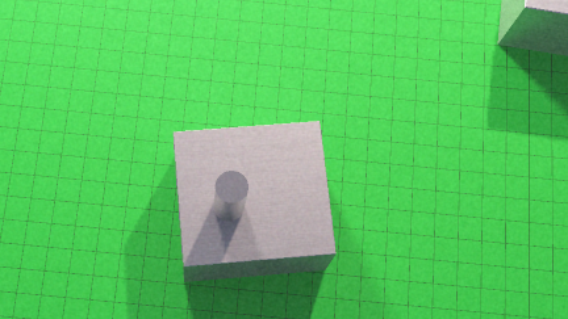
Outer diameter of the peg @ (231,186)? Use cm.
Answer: 2.4
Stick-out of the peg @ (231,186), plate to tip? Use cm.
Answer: 5.8
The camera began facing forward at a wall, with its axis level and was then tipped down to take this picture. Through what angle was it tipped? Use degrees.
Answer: 73
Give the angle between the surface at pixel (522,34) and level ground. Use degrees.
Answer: 90
